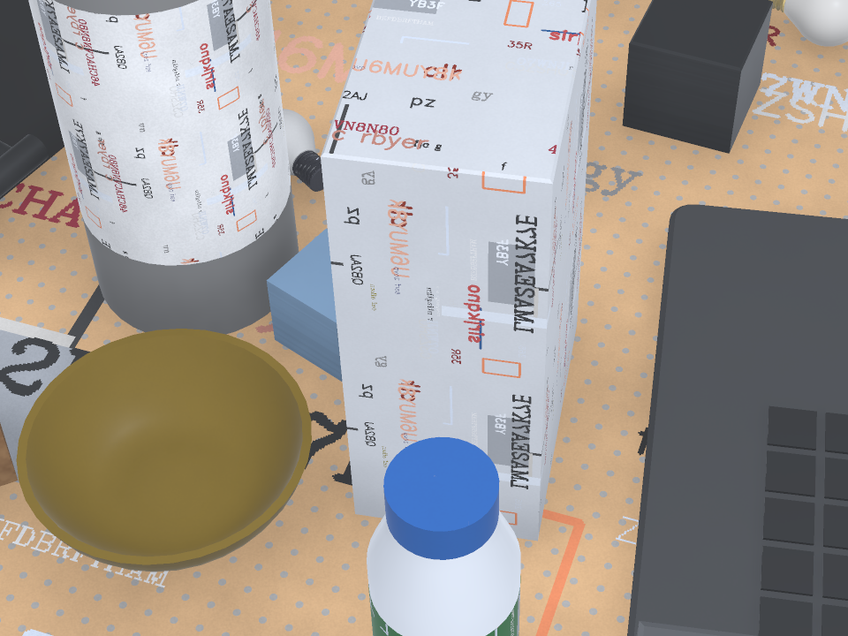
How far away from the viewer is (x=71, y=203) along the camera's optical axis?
2.242 ft

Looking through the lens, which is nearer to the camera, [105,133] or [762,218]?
[105,133]

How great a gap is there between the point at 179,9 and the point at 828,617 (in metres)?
0.271

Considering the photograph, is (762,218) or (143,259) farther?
(762,218)

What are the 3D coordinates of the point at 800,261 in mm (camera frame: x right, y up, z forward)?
(137, 21, 637)

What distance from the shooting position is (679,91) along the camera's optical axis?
67.8cm

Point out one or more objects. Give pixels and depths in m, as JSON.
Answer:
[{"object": "block", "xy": [696, 69], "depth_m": 0.667}, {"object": "bowl", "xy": [164, 449], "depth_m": 0.598}]

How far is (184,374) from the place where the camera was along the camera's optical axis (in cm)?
60.4

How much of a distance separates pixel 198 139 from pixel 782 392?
21.5cm

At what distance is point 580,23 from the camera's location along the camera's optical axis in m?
0.490

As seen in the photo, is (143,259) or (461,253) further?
(143,259)

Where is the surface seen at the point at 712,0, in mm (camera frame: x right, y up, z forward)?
(113, 125, 685)

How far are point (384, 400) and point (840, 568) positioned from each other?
154 millimetres

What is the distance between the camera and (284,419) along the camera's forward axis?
0.585 metres

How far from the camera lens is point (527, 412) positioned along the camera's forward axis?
1.716 ft

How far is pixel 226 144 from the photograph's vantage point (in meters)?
0.572

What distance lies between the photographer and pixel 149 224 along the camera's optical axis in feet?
1.939

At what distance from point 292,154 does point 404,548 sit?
25.1 cm
